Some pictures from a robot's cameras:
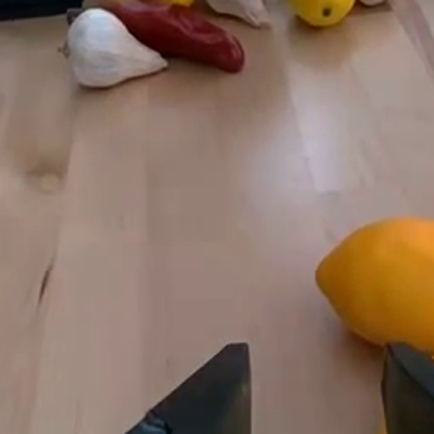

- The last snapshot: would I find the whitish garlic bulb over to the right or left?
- left
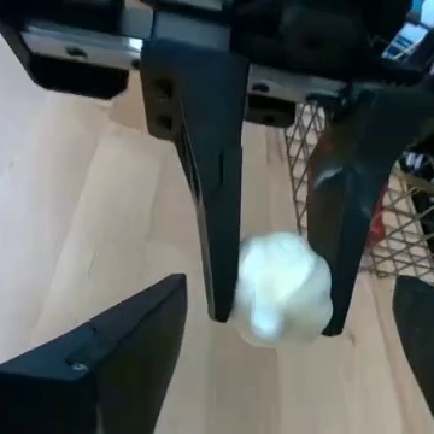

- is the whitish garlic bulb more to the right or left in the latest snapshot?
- right
